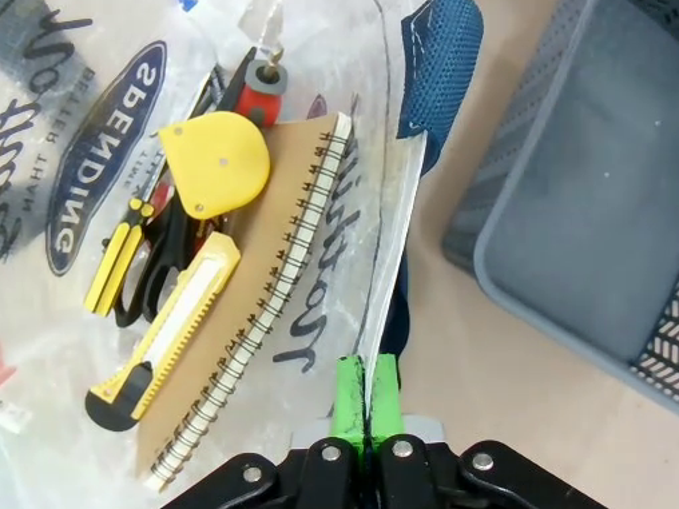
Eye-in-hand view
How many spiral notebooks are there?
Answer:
There is one spiral notebook.
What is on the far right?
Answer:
A grey plastic basket
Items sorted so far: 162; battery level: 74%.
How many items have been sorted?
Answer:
162 items
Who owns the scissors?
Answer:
I can't tell from the photo who owns the scissors.
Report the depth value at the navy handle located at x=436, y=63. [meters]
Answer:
0.114 m
